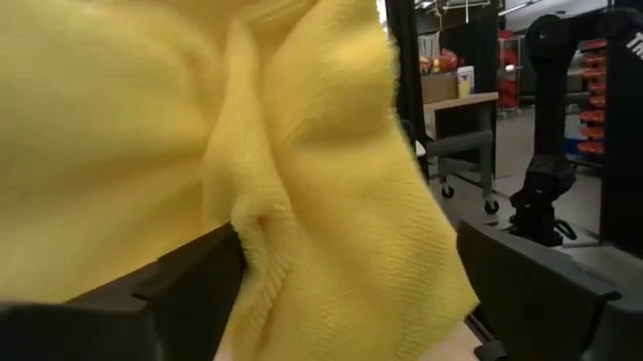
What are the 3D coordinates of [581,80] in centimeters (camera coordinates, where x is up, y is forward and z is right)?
(119.3, 371.1, 296.2)

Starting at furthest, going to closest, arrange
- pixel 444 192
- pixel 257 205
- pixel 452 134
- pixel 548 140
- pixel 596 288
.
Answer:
pixel 444 192 > pixel 452 134 > pixel 548 140 > pixel 257 205 > pixel 596 288

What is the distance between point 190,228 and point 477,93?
278.2 centimetres

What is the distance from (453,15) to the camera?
379.5 centimetres

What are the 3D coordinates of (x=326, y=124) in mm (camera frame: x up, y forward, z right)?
(18, 101, 1)

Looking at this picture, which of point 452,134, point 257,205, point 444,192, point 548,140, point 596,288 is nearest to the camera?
point 596,288

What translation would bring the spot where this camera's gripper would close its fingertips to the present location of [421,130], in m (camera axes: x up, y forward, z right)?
(0.103, 0.404, 0.144)

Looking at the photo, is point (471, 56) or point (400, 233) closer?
point (400, 233)

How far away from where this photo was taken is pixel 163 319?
2.40 inches

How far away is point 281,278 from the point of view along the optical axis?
10.3 centimetres

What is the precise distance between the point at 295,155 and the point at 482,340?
0.445 m

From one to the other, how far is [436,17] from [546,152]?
12.538ft

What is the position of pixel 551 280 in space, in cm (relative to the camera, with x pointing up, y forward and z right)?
(-2.0, 6.8, 4.8)

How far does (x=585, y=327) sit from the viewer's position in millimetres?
61

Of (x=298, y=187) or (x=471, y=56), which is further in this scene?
(x=471, y=56)

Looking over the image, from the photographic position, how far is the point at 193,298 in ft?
0.235

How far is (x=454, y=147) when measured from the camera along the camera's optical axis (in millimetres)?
2668

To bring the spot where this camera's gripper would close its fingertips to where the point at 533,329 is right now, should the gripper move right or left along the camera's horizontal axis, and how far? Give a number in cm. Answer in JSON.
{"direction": "right", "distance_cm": 3.8}

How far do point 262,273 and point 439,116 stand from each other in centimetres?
282.2

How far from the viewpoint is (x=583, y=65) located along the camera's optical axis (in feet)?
11.974

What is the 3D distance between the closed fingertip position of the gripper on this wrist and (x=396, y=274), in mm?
18

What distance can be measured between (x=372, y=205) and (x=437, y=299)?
0.120 ft

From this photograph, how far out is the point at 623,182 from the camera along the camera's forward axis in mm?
1737

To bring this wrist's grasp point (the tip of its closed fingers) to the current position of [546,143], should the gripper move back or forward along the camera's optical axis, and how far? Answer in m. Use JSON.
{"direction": "forward", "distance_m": 0.481}

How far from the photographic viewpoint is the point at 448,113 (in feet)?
8.738

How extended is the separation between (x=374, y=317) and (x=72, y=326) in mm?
80

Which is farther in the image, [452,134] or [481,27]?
[481,27]
